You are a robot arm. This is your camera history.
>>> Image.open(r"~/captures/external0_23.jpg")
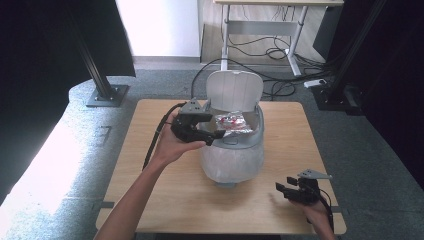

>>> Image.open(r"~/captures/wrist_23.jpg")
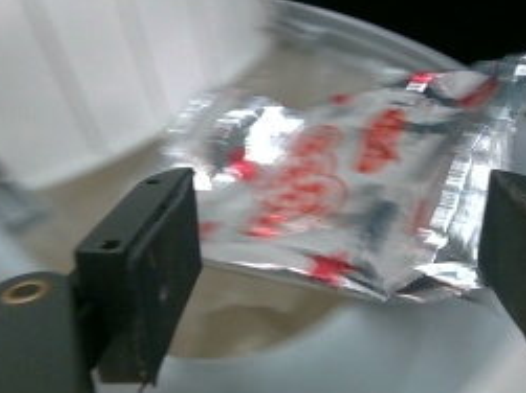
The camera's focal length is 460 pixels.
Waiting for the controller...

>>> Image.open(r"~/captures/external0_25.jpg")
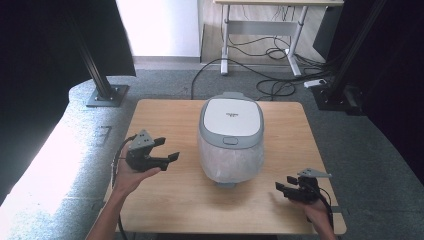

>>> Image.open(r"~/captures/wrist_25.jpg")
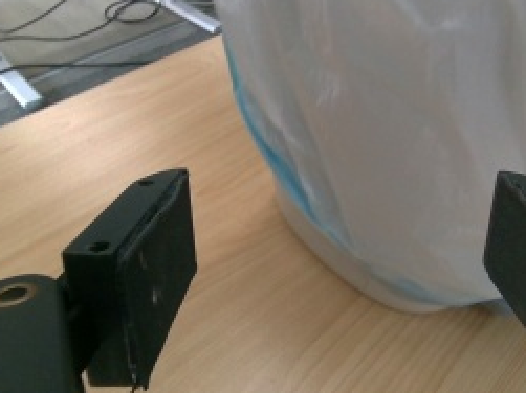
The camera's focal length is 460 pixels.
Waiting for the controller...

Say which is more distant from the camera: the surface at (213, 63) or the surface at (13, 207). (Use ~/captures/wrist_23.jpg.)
the surface at (213, 63)
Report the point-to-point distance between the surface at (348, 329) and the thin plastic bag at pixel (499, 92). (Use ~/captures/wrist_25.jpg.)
19.4 cm
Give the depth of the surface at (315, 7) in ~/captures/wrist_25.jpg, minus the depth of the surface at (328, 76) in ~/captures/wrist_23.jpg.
-6.4 cm
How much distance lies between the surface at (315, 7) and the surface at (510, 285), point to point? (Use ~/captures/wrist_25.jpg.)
12.6 cm
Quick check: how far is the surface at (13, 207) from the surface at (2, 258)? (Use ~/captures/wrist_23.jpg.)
2.0 cm
